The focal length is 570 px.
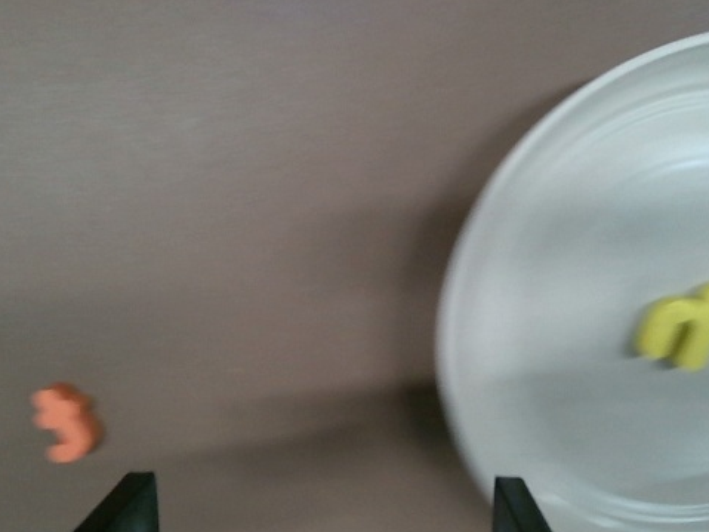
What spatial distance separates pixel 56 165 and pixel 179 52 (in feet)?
0.205

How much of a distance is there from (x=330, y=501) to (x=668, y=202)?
6.83 inches

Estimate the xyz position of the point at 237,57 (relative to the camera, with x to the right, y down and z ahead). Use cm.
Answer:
(-4.1, -7.4, 20.5)

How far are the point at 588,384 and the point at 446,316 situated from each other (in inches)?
2.67

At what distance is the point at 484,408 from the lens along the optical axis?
0.205 meters

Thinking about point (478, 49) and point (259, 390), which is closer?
point (478, 49)

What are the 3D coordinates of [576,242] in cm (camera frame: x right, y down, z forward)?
(7.9, -0.8, 20.2)

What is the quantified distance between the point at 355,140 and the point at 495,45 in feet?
0.190

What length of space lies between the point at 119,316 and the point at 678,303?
20.9cm

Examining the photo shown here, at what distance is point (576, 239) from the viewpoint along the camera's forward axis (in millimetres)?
202

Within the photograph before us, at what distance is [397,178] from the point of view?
208mm

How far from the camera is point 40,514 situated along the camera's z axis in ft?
0.796

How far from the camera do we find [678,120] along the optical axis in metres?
0.191

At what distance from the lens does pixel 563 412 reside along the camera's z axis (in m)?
0.214

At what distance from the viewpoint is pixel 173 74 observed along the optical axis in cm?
20.7

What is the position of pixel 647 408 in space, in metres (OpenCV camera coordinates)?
(0.112, 0.054, 0.214)

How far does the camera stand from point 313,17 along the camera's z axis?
0.201 metres

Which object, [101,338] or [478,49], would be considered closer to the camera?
[478,49]

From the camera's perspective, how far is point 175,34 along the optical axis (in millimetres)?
205

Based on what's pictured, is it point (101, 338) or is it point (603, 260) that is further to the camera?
point (101, 338)

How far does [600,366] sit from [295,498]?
0.133 metres
